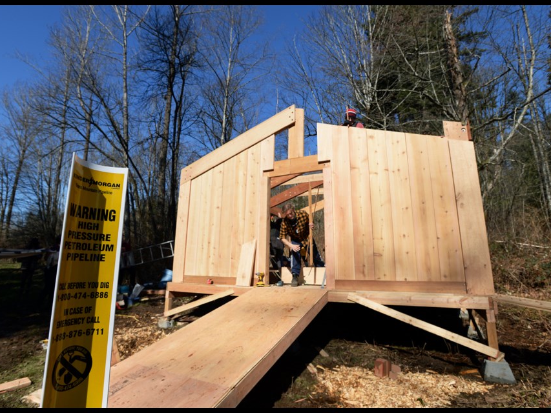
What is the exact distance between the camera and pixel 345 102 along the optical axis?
13.8 metres

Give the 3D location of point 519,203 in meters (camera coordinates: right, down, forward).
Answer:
(9.34, -0.11, 12.40)

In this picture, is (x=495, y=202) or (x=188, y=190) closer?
(x=188, y=190)

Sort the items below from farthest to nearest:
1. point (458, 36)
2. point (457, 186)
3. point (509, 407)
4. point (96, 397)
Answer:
point (458, 36), point (457, 186), point (509, 407), point (96, 397)

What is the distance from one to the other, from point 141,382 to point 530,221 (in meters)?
12.0

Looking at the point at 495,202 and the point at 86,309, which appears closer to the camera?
the point at 86,309

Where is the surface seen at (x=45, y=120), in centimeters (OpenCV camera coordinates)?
(-822, -305, 1130)

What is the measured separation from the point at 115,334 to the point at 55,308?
4973 millimetres

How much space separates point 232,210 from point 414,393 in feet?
13.5

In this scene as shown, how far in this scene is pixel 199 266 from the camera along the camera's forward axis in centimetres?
648

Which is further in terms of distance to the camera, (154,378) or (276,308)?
(276,308)

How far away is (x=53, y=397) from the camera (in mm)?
1519

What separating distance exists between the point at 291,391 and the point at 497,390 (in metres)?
2.34

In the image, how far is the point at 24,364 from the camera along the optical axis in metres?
4.65

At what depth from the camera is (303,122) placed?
5.94 metres

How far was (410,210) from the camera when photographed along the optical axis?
16.0 ft

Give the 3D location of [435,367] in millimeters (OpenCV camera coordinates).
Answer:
(2196, 2222, 4444)

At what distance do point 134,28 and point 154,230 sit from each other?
8.38 meters

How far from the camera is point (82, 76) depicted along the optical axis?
12.2 meters

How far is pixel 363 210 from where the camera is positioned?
5026mm

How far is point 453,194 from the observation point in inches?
189

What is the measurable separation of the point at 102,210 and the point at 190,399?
1.47 m

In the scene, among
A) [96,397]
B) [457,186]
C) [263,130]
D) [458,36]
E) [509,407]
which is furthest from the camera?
[458,36]
